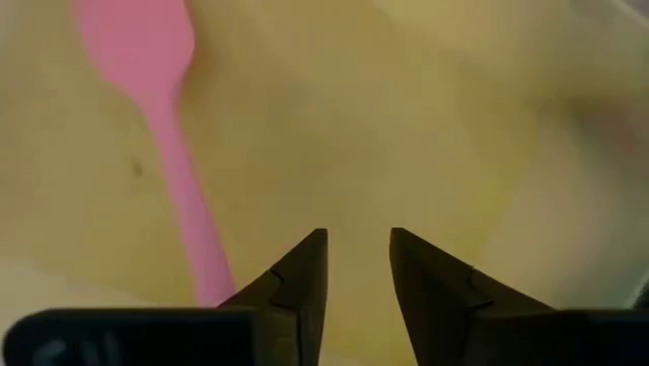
The pink spatula at pixel (x=167, y=133): left or right of the hand?
left
Say the depth of the pink spatula at pixel (x=167, y=133).
roughly 14.3 centimetres
How far is the pink spatula at pixel (x=167, y=133) from the tool's pointing line, up or down, in the wrist camera image?
up by 2.6 centimetres
